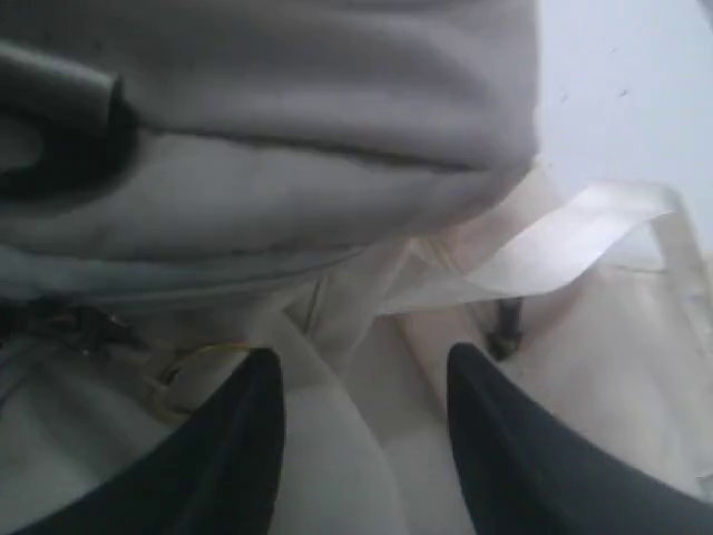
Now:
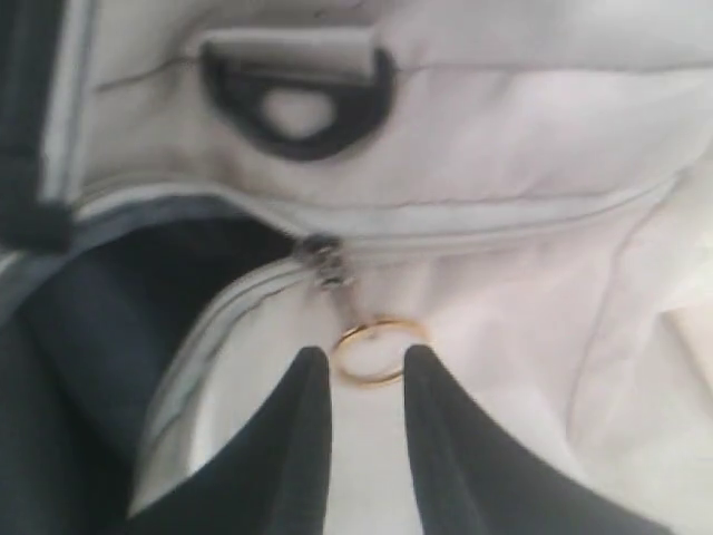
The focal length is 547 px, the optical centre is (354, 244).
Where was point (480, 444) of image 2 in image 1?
on the gripper
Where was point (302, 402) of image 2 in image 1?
on the gripper
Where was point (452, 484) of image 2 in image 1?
on the gripper
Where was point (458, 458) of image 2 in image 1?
on the gripper
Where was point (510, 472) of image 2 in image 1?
on the gripper
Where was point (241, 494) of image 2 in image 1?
on the gripper
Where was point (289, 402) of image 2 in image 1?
on the gripper
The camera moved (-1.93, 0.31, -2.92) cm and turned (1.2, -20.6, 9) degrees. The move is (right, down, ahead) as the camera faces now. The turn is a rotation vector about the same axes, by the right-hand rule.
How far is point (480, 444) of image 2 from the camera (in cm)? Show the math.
Match in image 1: it moves with the camera, so can't triangulate
Estimated depth ≈ 7.8 cm
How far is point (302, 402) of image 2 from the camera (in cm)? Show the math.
Match in image 1: it moves with the camera, so can't triangulate
Estimated depth ≈ 9.2 cm
